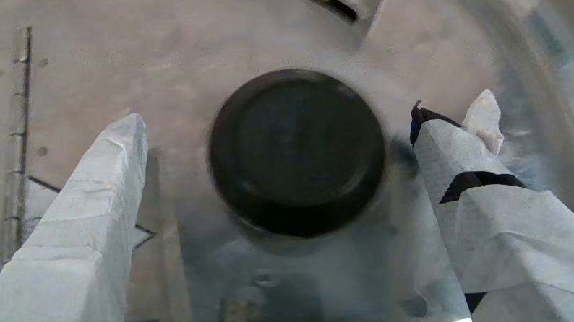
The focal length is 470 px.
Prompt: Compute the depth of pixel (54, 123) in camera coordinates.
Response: 0.129 meters

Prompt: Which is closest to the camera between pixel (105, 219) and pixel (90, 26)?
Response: pixel (105, 219)

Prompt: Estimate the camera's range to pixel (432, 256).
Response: 0.127 meters

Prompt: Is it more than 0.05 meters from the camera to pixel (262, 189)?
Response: yes

